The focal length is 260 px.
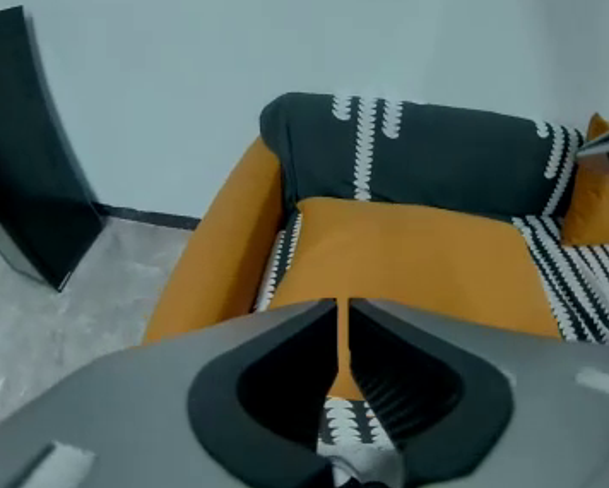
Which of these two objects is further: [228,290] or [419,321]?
[228,290]

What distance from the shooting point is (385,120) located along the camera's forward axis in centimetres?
56.6

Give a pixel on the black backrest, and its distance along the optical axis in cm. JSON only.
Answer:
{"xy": [421, 154], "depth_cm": 59.3}

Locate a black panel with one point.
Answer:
[2, 137]

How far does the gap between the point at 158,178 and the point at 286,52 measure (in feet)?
2.166

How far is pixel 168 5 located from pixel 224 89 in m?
0.282

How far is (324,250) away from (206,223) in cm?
22.1

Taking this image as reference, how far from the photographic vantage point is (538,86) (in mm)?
449

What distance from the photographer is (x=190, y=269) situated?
0.397 meters

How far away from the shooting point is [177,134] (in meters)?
0.757

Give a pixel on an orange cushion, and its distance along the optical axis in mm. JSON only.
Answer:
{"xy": [404, 266], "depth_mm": 381}

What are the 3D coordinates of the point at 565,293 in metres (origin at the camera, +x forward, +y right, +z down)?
(0.480, 0.654, 0.173)

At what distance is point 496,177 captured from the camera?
23.33 inches

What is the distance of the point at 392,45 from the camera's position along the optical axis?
47.9 cm

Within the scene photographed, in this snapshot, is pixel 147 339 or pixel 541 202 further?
pixel 541 202

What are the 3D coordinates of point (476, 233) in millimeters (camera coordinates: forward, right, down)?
(430, 325, -7)

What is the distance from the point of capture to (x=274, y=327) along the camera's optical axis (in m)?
0.093

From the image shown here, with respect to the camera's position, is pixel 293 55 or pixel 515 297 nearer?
pixel 515 297

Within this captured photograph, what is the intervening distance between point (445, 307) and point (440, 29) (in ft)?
2.043

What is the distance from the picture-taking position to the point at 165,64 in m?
0.596
